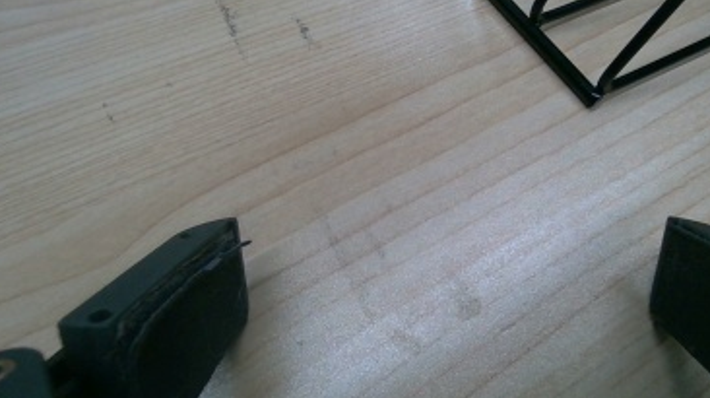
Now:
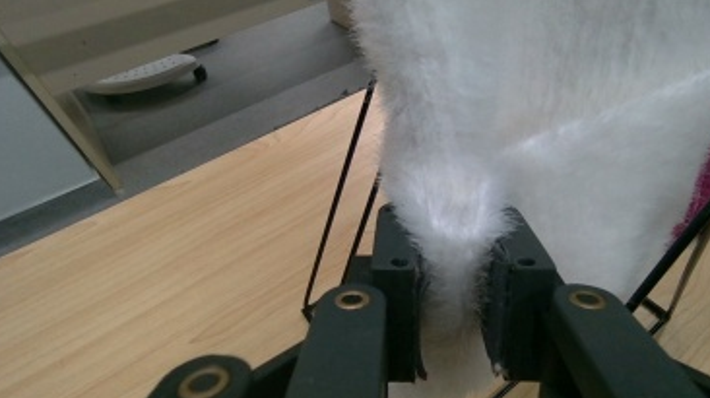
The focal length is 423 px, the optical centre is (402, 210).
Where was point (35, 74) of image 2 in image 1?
out of view
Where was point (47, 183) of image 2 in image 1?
out of view
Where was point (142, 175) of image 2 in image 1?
out of view
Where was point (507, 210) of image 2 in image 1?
out of view
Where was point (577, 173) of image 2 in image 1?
out of view
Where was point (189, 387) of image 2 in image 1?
on the gripper
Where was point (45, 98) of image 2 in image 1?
out of view
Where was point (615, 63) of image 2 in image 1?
out of view
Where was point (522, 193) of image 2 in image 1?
out of view
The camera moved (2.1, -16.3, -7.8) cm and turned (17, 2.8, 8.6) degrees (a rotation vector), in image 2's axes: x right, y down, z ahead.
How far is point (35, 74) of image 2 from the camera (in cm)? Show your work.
Match in image 1: out of view, so can't triangulate
Estimated depth ~ 104.1 cm
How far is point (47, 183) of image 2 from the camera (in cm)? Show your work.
Match in image 1: out of view, so can't triangulate
Estimated depth ~ 116.6 cm
